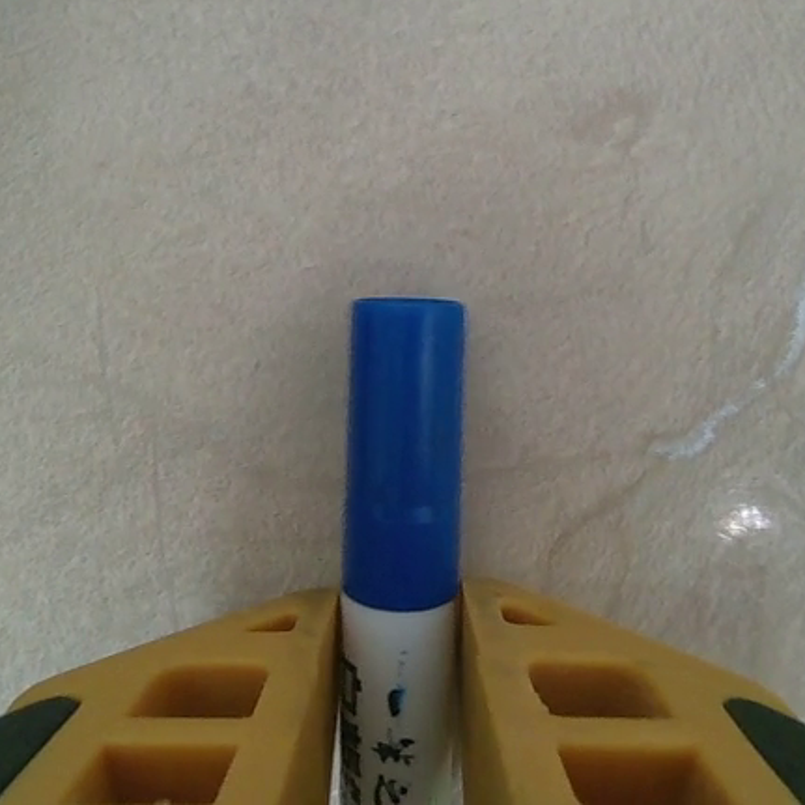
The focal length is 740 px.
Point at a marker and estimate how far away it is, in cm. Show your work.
Pixel: (402, 579)
Endpoints: (345, 550), (459, 553)
Span in pixels = sqrt((459 - 345)^2 + (553 - 550)^2) = 114 px
Physical span: about 1.3 cm
Depth = focal length * physical span / span in pixels = 740 * 1.3 / 114 = 8.4 cm
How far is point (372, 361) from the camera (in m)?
0.078
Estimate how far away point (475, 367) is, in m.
0.089
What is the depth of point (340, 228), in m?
0.088
